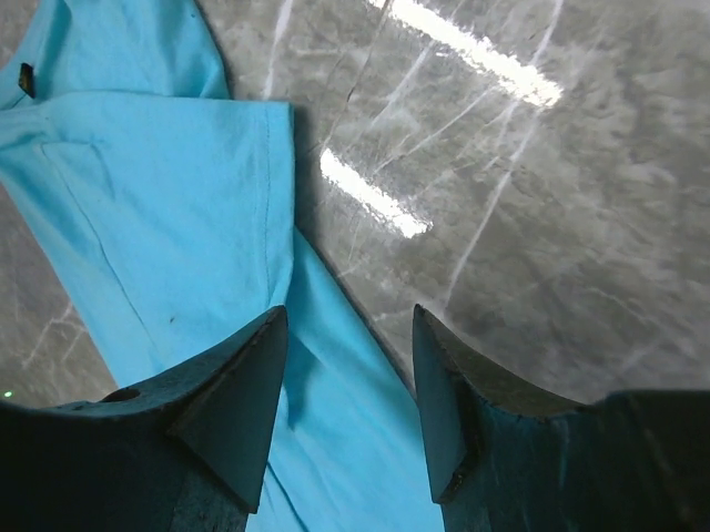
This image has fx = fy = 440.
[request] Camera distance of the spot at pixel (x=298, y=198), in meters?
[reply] 0.193 m
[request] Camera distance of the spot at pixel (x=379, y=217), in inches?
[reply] 6.9 in
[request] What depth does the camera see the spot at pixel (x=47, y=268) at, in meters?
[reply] 0.333 m
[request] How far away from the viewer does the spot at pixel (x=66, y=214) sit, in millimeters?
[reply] 276 mm
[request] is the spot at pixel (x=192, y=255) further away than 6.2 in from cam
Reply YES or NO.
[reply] YES
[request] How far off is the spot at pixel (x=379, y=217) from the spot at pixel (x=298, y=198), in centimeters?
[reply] 4.1 cm
